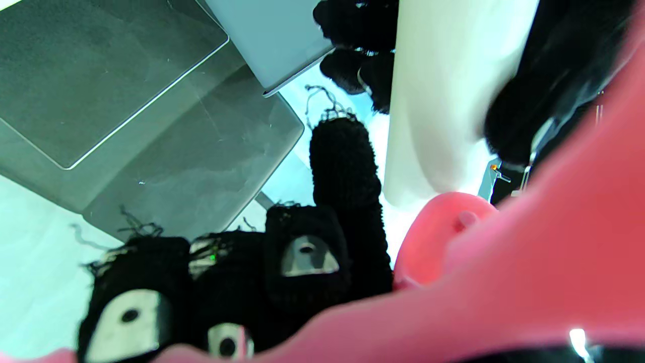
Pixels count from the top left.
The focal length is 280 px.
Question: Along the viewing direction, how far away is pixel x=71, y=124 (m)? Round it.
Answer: Somewhere near 0.36 m.

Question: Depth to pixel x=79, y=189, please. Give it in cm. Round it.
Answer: Estimated at 36 cm.

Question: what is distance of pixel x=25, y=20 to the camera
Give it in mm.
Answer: 337 mm, roughly.

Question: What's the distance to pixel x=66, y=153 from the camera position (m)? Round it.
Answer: About 0.35 m from the camera.

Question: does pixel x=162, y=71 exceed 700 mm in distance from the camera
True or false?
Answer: false

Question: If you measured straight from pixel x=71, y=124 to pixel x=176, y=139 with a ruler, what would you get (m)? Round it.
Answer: My estimate is 0.13 m.

